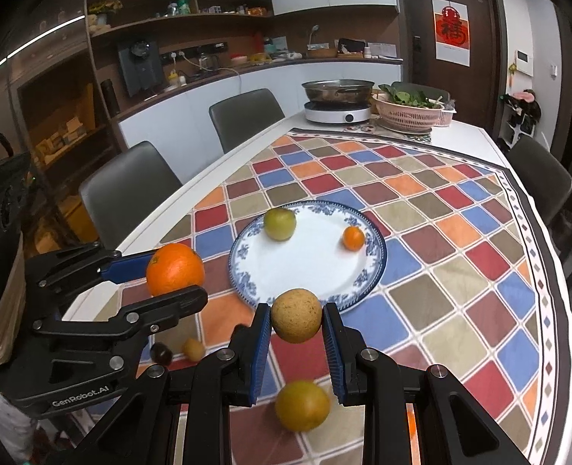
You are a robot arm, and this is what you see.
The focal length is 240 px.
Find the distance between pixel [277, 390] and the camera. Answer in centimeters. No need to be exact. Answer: About 20 cm.
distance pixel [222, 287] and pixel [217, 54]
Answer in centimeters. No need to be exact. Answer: Just about 185 cm.
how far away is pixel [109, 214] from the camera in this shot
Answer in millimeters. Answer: Roughly 686 mm from the viewpoint.
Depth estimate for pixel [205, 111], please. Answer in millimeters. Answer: 1095 mm from the camera.
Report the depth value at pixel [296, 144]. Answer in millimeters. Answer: I'd estimate 653 mm.
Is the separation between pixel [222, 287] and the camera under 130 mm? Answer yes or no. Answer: No
